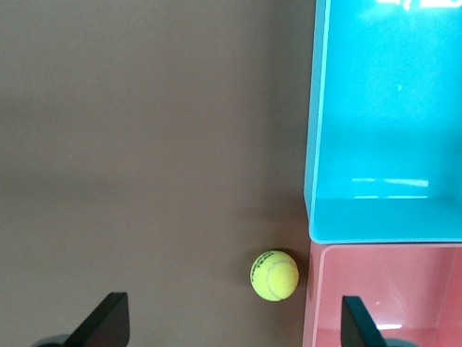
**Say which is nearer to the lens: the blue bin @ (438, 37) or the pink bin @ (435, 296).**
Should be the blue bin.

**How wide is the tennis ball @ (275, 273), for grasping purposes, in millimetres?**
I'd put it at 66 millimetres.

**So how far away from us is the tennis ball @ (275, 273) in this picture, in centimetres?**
The tennis ball @ (275, 273) sits about 48.8 centimetres away.

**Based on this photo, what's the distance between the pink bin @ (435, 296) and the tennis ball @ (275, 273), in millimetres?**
Looks like 272 millimetres.

